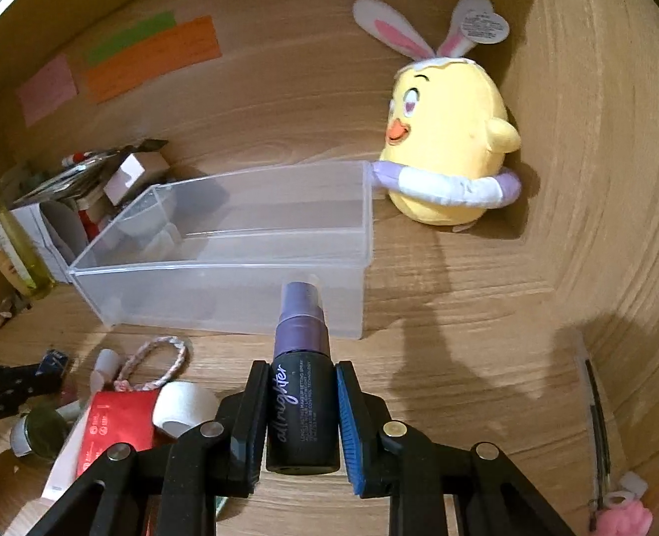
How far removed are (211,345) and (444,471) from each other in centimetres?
20.3

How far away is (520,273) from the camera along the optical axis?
25.1cm

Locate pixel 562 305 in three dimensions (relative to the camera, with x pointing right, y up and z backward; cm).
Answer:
(20.8, -2.7, -21.4)

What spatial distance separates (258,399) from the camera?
88mm

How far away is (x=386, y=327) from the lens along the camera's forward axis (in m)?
0.222

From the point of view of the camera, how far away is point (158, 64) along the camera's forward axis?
0.296 m

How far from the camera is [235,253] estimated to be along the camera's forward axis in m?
0.316

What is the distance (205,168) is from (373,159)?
23.6 cm

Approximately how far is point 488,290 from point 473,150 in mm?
119

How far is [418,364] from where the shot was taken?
194mm

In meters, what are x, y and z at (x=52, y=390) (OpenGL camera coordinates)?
(-0.251, -0.107, -0.178)

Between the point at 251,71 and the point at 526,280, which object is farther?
the point at 251,71

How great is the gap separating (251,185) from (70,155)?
364 mm

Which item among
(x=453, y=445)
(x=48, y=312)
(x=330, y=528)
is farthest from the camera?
(x=48, y=312)

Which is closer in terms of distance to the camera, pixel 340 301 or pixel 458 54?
pixel 340 301

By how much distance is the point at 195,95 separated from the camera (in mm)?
334

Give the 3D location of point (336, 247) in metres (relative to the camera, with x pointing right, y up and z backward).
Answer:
(0.007, 0.021, -0.306)

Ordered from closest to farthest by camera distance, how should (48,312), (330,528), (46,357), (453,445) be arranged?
1. (330,528)
2. (453,445)
3. (46,357)
4. (48,312)

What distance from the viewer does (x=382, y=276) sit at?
26.6cm

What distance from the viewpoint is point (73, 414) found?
15.7cm

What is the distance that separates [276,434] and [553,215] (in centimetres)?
28.1

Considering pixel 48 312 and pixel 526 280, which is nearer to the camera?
pixel 526 280

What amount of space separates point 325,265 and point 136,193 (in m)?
0.335
